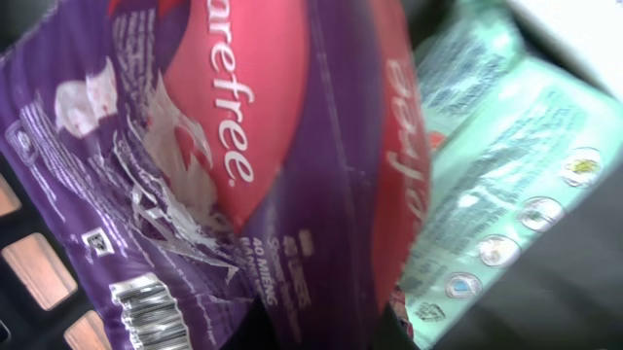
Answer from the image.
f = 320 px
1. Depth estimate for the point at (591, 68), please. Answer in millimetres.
107 mm.
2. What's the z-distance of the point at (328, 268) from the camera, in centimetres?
6.8 cm.
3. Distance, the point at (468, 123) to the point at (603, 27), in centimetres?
5.3 cm.
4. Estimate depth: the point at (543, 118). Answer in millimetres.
107 mm.
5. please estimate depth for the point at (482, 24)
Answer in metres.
0.099 m.
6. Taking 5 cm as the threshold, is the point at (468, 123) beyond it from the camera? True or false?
True.
